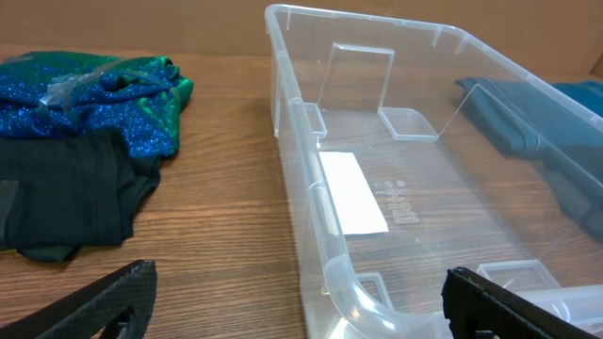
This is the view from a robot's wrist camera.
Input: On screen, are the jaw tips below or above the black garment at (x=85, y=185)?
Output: below
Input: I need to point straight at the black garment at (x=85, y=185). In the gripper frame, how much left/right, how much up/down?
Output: left by 18.1 centimeters / down by 5.0 centimeters
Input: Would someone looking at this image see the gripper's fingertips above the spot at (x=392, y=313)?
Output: yes
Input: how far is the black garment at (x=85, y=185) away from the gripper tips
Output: 24.0 centimeters
